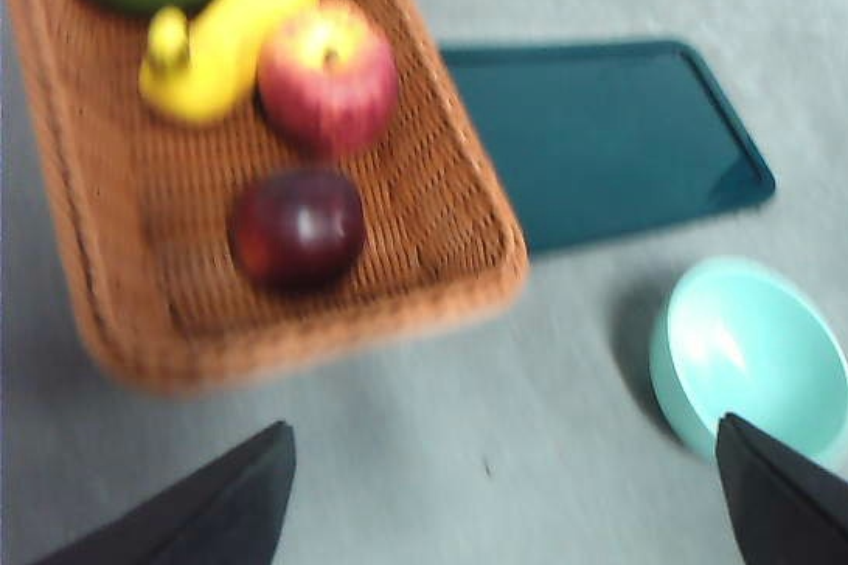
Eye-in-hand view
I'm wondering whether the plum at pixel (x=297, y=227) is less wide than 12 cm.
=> yes
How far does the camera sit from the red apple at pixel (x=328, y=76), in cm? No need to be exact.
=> 35 cm
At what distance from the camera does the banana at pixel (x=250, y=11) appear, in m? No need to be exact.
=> 0.37 m
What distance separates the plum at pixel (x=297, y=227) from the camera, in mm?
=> 319 mm
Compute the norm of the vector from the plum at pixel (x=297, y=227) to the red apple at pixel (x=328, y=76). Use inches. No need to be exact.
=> 3 in
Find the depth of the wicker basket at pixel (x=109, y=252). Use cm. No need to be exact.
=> 29 cm
